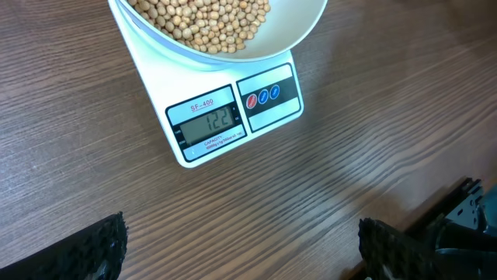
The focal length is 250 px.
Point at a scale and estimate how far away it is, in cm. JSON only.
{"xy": [223, 102], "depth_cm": 24.4}
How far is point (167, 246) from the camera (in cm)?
25.1
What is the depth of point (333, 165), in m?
0.332
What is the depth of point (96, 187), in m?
0.222
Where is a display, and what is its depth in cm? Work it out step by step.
Pixel: (203, 127)
Edge pixels: (184, 135), (231, 115)
Size in pixels = √((231 − 184)² + (135 − 115)²) = 51 px
Actual size ≈ 5.0 cm
Depth = focal length × actual size ÷ size in pixels = 250 × 5.0 ÷ 51 = 24.5 cm
